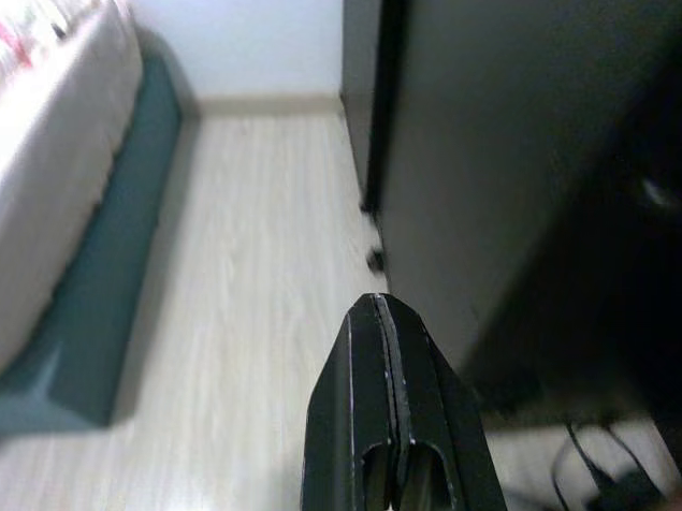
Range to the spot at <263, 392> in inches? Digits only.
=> 33.0
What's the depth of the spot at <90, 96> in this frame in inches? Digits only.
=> 32.3
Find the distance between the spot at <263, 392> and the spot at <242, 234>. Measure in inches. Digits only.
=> 15.5
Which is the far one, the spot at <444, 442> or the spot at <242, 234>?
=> spot at <242, 234>
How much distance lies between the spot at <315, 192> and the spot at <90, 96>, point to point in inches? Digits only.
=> 21.1
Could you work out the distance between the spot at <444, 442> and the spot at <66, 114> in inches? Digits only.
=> 34.4
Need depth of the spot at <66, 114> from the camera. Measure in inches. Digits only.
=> 29.5
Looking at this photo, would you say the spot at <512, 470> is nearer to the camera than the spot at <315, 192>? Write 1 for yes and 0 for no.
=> 1
